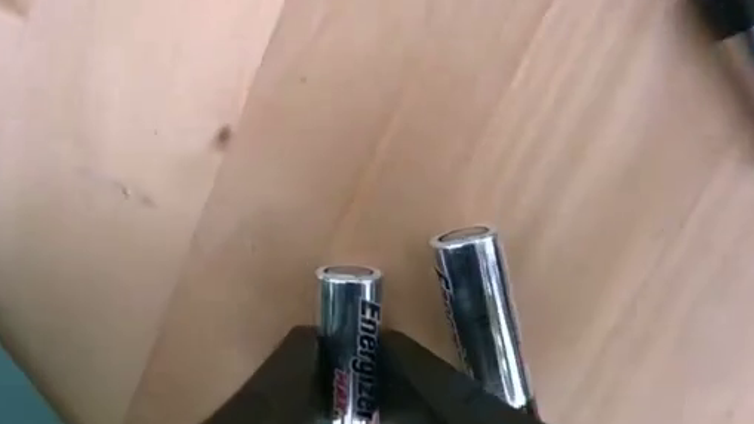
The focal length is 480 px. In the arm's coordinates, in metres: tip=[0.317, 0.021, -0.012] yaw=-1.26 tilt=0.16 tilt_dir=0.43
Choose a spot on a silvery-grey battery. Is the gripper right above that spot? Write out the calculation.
Silvery-grey battery: at (348, 326)
Spot straight below the gripper: (356, 347)
Offset right in the picture ≈ -0.002 m
Offset up in the picture ≈ 0.010 m
Picture right, in the arm's axes = (cos(yaw), sin(yaw)) = (cos(-1.26), sin(-1.26)) = (0.306, -0.952)
Picture up, in the arm's axes = (-sin(yaw), cos(yaw)) = (0.952, 0.306)
Move = offset right × picture right + offset up × picture up = -0.002 × (0.306, -0.952) + 0.010 × (0.952, 0.306) = (0.009, 0.005) m
New position = tip + move = (0.317, 0.021) + (0.009, 0.005) = (0.326, 0.026) m
Distance to move = √(0.009² + 0.005²) = 0.010 m
Lined up (within 0.02 m)? 0.010 < 0.02, so yes
